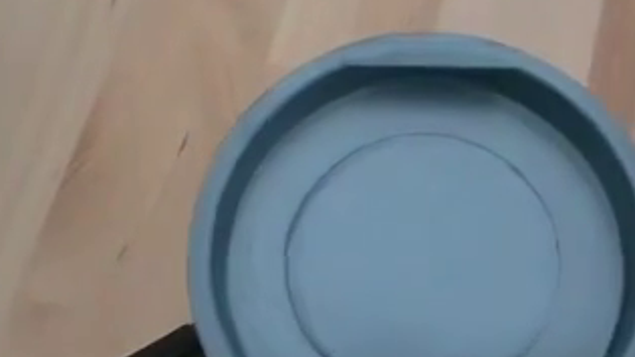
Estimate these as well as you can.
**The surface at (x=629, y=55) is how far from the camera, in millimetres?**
about 181 millimetres

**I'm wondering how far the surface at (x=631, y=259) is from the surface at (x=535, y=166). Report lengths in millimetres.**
about 18 millimetres

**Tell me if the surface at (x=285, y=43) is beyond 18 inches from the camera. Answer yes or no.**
no

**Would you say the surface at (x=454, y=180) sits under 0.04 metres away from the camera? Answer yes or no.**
no

